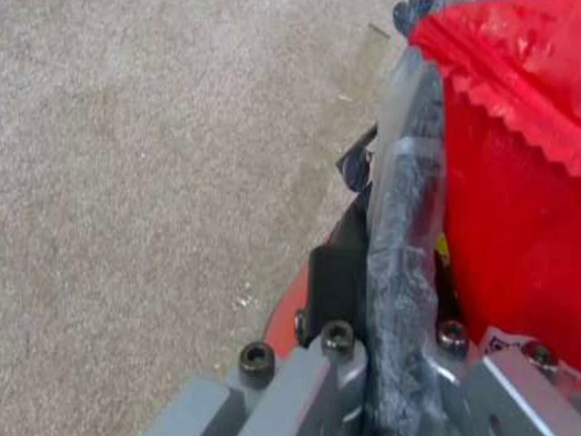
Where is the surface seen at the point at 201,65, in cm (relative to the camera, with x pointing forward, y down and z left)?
(58.9, -16.0, 12.2)

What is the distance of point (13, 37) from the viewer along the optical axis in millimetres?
540

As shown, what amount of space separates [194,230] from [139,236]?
0.057 metres

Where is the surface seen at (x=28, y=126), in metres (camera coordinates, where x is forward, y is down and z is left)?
(0.487, -0.077, 0.291)

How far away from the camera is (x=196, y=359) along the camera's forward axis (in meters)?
0.408

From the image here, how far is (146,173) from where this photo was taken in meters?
0.492

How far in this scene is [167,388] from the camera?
39.1cm

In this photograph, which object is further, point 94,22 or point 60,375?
point 94,22

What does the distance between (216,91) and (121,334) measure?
27.8 cm

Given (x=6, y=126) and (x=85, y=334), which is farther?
(x=6, y=126)

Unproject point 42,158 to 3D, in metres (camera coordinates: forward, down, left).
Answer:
(0.473, -0.048, 0.268)

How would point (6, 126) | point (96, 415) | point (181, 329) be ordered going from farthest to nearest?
1. point (6, 126)
2. point (181, 329)
3. point (96, 415)

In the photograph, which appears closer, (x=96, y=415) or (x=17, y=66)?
(x=96, y=415)

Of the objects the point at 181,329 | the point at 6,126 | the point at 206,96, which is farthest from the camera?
the point at 206,96

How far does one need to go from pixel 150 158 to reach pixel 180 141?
0.041 m

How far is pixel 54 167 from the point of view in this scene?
1.542ft

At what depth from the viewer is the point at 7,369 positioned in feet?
1.224

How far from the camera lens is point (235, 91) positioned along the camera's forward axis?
0.581m

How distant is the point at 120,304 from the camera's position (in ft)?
1.373

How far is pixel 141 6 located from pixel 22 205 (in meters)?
0.287

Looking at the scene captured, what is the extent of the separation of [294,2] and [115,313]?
486 mm

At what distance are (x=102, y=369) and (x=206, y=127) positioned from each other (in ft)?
0.832

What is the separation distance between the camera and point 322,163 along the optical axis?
55.8 cm
